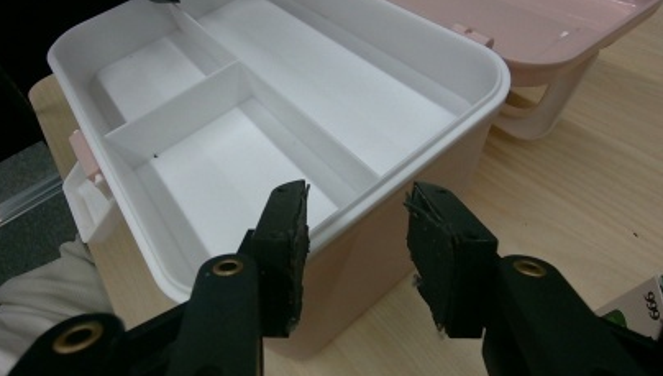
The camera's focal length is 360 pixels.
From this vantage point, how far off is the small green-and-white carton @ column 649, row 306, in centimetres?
15.6 centimetres
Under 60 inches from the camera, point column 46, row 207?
Yes
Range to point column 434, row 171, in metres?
0.134 metres
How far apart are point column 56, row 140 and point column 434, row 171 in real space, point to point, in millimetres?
394 millimetres
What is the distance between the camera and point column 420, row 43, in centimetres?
17.5 centimetres
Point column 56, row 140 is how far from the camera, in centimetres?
36.0 centimetres
